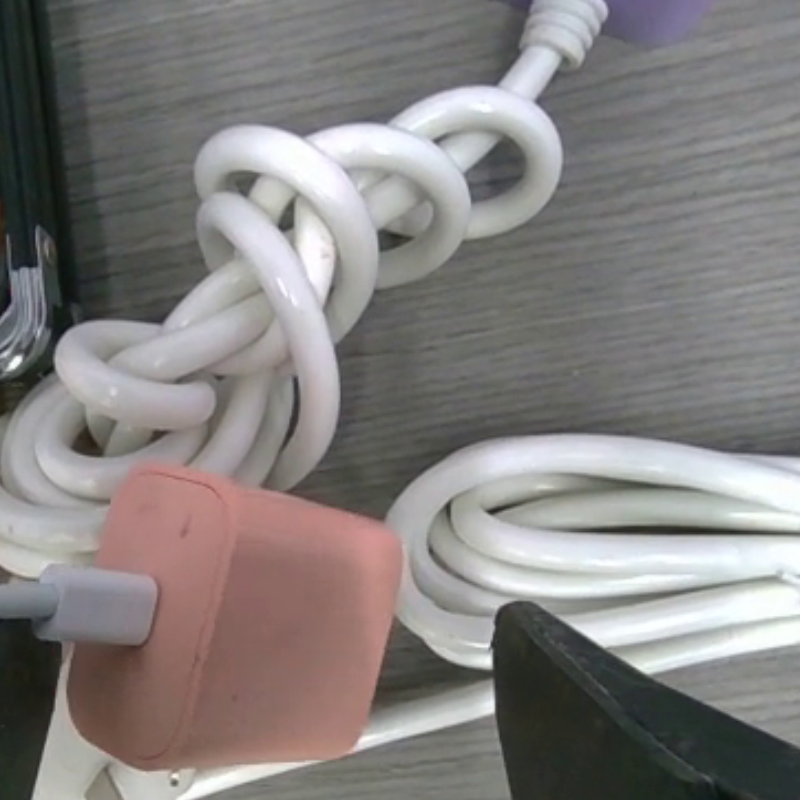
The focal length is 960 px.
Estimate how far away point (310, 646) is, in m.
0.143
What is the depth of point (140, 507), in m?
0.141
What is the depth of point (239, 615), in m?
0.134
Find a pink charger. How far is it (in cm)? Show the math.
Pixel: (244, 686)
Edge pixels: (200, 765), (268, 490)
Size in the image = sqrt((268 - 200)**2 + (765 - 490)**2) = 283 px
Real size ~ 4.0 cm
Depth = focal length * real size / size in the image = 960 * 4.0 / 283 = 13.6 cm
